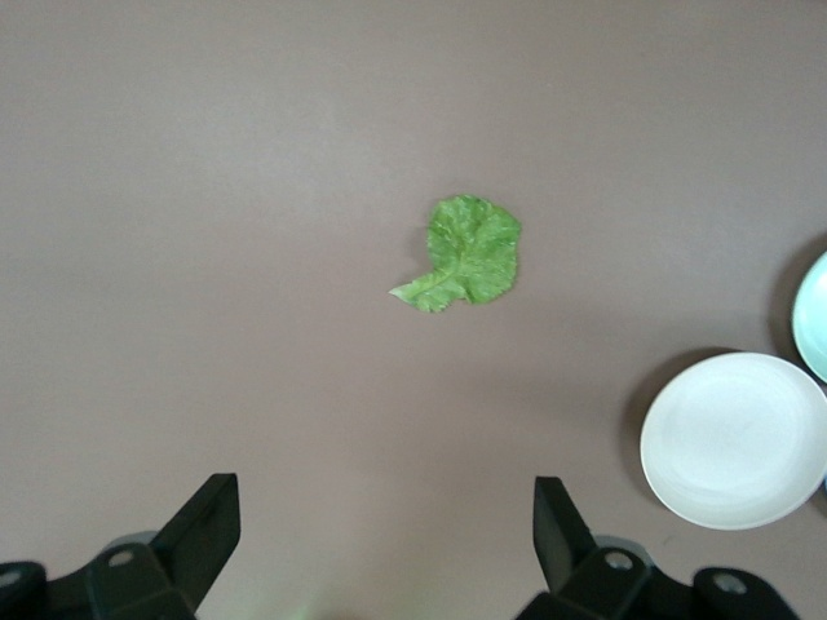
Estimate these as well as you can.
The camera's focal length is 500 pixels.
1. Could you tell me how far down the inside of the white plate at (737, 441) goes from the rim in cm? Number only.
1.8
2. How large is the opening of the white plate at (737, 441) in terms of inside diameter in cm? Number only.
21.5
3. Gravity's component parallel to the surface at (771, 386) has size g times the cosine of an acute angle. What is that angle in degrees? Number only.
77
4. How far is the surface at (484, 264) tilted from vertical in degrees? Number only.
88
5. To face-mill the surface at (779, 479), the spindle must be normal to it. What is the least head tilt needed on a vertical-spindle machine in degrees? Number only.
28
